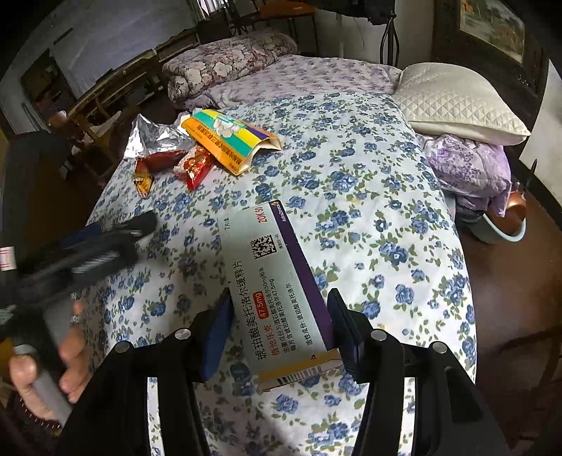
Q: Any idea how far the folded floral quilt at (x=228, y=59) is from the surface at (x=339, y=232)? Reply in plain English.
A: Straight-line distance, the folded floral quilt at (x=228, y=59) to the surface at (x=339, y=232): 125.0 cm.
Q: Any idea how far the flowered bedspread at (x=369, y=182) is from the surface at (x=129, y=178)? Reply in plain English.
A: Straight-line distance, the flowered bedspread at (x=369, y=182) to the surface at (x=129, y=178): 34.0 cm.
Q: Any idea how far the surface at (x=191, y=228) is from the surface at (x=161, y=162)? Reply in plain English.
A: Straight-line distance, the surface at (x=191, y=228) to the surface at (x=161, y=162): 10.8 cm.
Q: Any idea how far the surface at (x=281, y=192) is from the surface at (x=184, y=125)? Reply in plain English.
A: Straight-line distance, the surface at (x=281, y=192) to the surface at (x=184, y=125): 14.4 cm.
